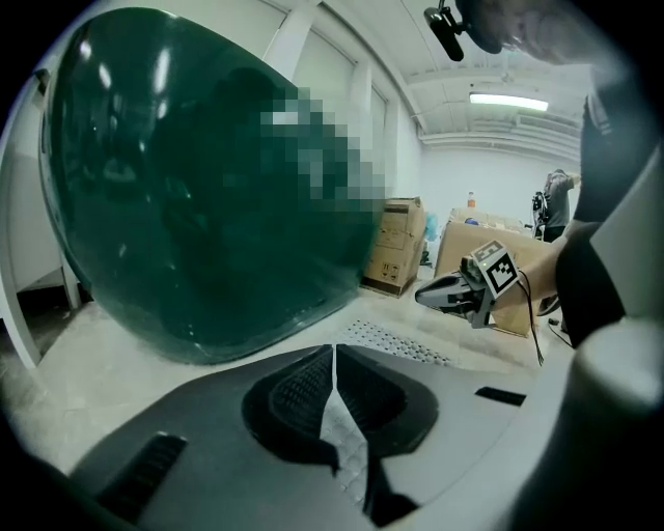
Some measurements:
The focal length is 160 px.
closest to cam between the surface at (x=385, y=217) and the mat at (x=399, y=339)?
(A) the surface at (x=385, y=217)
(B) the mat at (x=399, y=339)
B
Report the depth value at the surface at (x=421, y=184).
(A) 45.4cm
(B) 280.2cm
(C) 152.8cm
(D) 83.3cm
B
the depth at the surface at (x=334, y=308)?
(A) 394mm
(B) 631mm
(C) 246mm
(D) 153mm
B
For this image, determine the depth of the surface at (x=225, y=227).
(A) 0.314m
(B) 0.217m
B
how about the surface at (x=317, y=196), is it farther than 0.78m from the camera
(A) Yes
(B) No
B
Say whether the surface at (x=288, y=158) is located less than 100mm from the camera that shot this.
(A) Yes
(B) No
B
